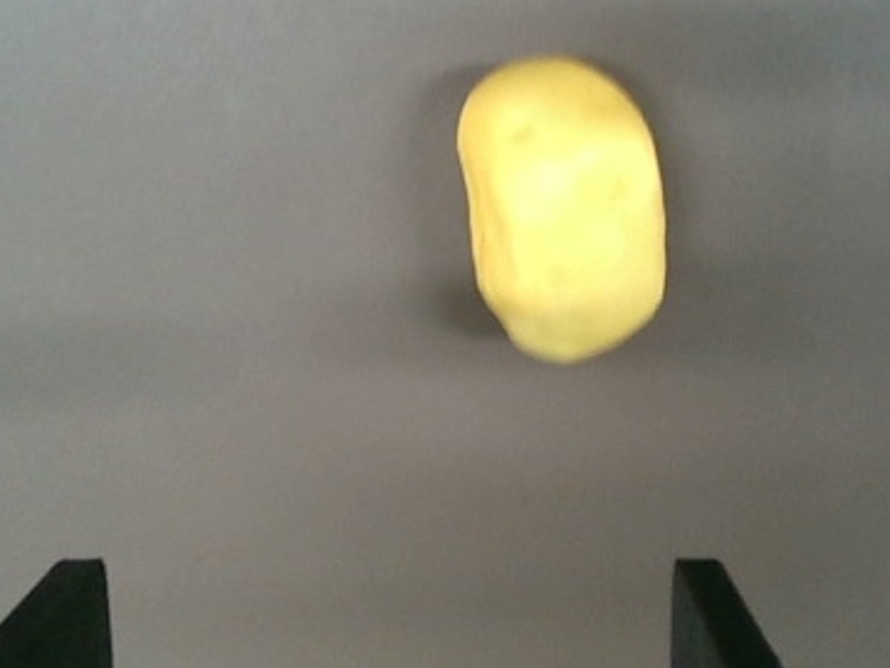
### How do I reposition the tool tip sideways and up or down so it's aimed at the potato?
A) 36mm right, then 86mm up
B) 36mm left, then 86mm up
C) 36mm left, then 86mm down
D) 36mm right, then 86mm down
A) 36mm right, then 86mm up

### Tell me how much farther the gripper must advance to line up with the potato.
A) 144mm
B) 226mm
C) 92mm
C) 92mm

